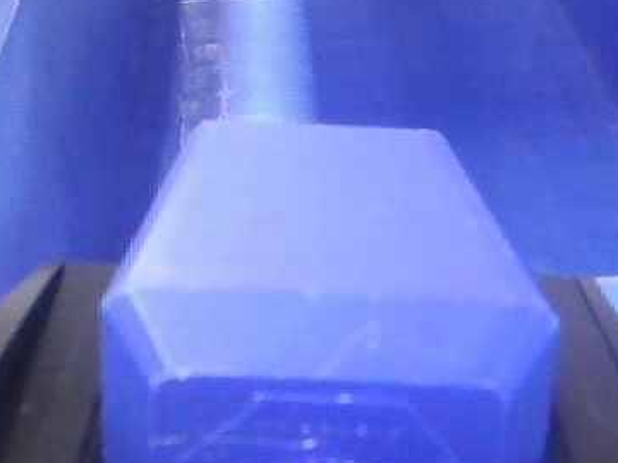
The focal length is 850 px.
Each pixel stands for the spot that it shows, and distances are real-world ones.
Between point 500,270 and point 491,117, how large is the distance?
0.459 metres

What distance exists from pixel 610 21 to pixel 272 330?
509 mm

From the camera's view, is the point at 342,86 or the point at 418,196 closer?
the point at 418,196

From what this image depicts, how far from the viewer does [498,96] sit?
541mm

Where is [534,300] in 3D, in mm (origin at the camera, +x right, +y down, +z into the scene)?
(21, 6, 79)

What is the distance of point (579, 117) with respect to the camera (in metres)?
0.522

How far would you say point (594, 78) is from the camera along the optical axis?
54.8 centimetres

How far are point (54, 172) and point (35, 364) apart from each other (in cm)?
27.6

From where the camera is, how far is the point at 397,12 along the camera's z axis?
608 millimetres

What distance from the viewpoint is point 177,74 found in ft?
1.849

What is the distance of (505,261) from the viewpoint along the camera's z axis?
0.279 feet

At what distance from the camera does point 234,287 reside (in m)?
0.079

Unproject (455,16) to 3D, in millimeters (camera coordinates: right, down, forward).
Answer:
(106, -156, 604)

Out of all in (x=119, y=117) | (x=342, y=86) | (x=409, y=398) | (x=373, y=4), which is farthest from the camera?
(x=373, y=4)

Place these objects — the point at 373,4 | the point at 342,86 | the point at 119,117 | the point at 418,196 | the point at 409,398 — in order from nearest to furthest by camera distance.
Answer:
the point at 409,398
the point at 418,196
the point at 119,117
the point at 342,86
the point at 373,4

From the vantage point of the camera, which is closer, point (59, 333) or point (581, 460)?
point (581, 460)

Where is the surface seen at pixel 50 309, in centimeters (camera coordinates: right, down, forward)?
(-3.2, 1.0, 10.7)

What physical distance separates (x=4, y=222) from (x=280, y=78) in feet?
0.959

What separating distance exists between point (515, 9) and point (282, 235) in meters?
0.564

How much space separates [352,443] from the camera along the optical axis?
2.91 inches

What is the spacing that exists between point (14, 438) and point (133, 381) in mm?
20

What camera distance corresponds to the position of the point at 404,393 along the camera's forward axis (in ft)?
0.236

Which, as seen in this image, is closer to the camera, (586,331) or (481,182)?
(586,331)
